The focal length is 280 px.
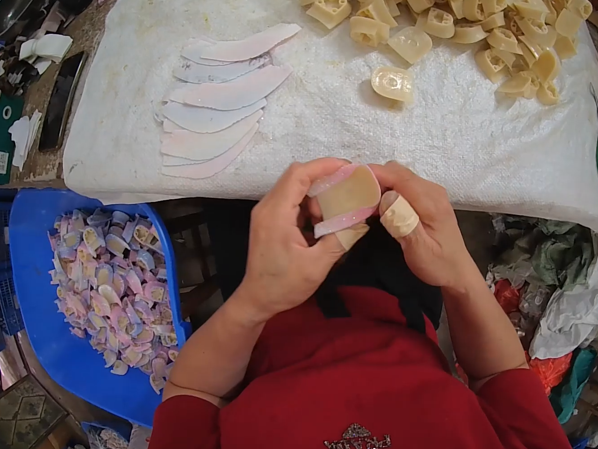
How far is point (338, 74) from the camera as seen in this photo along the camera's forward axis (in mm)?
260

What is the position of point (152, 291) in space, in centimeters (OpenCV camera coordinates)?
(-29.2, 13.0, 47.8)

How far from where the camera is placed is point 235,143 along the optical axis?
26.8 centimetres

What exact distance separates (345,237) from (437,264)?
0.071 m

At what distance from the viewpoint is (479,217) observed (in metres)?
0.924

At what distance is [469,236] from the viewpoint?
3.060 ft

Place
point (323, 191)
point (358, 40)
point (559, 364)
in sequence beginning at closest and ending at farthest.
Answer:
point (323, 191)
point (358, 40)
point (559, 364)

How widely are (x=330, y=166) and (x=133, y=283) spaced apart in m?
0.462

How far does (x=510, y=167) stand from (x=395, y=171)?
0.192 metres

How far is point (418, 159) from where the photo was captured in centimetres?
25.6

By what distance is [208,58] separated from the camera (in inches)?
10.47

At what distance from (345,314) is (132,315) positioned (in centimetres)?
42.0

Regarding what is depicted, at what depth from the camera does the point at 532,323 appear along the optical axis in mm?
760

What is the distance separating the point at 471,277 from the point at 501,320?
0.072 metres

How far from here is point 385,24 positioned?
0.221m

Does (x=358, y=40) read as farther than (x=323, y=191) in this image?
Yes

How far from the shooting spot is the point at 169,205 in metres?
1.043

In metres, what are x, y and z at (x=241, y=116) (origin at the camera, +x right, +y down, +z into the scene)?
(-0.062, -0.109, 0.263)

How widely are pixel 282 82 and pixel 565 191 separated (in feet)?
1.310

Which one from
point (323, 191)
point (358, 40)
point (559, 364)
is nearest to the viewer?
point (323, 191)

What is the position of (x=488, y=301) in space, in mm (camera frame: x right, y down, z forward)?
(171, 73, 203)

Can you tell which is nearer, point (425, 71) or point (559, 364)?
point (425, 71)
